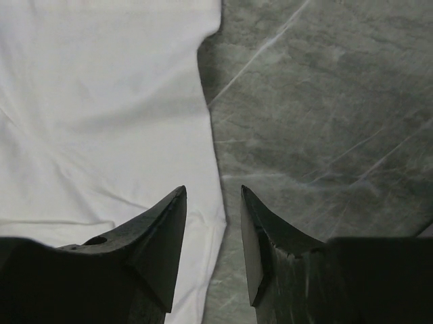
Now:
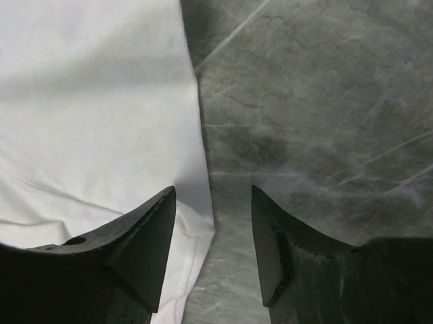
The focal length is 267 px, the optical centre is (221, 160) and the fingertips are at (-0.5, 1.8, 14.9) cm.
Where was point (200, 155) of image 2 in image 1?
[213, 163]
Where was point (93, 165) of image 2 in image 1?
[139, 174]
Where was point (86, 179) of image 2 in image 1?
[134, 185]
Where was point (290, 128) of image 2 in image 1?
[273, 140]
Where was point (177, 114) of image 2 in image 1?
[197, 135]
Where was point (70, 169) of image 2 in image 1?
[123, 178]
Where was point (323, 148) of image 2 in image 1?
[298, 154]
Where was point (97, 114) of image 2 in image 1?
[144, 138]
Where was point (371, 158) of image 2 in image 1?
[333, 159]
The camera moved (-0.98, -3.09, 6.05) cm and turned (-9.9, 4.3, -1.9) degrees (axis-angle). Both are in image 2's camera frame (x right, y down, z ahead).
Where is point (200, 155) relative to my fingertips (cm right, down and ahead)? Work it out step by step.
In image 1: (213, 163)
Lens distortion: small
With the camera's turn undone = (213, 163) rotated by (9.9, -4.3, 1.9) degrees = (193, 116)
Shift in y = 116 - 155 = -39 px
Pixels from centre = 116 - 160 = -44 px
Depth = (focal length × move down - pixels from centre × move ahead) / shift = (267 × (-3.09) - (-44) × 6.05) / (-39) = (-825.03 - (-266.2)) / (-39) = -558.83 / (-39) = 14.3 cm
Right of the camera = (x - centre x) × depth / focal length = (200 - 221) × 14.3 / 267 = -1.1 cm
Down from the camera = (y - centre y) × depth / focal length = (155 - 160) × 14.3 / 267 = -0.3 cm
Offset = (right, down, depth) - fingertips = (-1.1, -0.3, 14.3) - (-0.5, 1.8, 14.9) = (-0.6, -2.1, -0.6) cm
Between the fingers? no
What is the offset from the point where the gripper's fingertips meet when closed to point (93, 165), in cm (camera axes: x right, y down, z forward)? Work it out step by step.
In image 1: (139, 174)
Lens distortion: small
With the camera's turn undone = (139, 174) rotated by (9.9, -4.3, 1.9) degrees = (116, 124)
Shift in y = 124 - 165 = -41 px
Pixels from centre = 124 - 160 = -36 px
Depth = (focal length × move down - pixels from centre × move ahead) / shift = (267 × (-3.09) - (-36) × 6.05) / (-41) = (-825.03 - (-217.8)) / (-41) = -607.23 / (-41) = 14.8 cm
Right of the camera = (x - centre x) × depth / focal length = (93 - 221) × 14.8 / 267 = -7.1 cm
Down from the camera = (y - centre y) × depth / focal length = (165 - 160) × 14.8 / 267 = 0.3 cm
Offset = (right, down, depth) - fingertips = (-7.1, 0.3, 14.8) - (-0.5, 1.8, 14.9) = (-6.6, -1.5, -0.1) cm
Between the fingers? no
